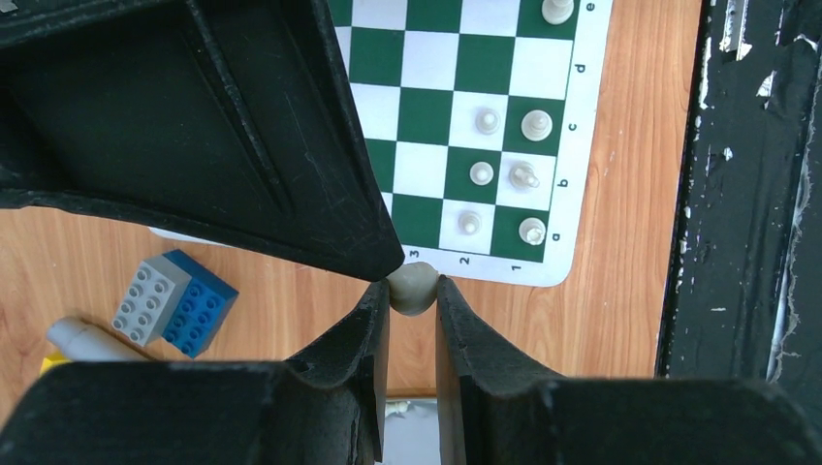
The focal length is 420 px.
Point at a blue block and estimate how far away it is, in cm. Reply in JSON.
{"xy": [209, 295], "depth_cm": 32.5}
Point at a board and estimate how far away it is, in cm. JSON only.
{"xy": [446, 60], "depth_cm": 28.2}
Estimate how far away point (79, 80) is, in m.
0.076
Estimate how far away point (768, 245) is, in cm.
27.2
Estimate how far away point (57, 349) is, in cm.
38.4
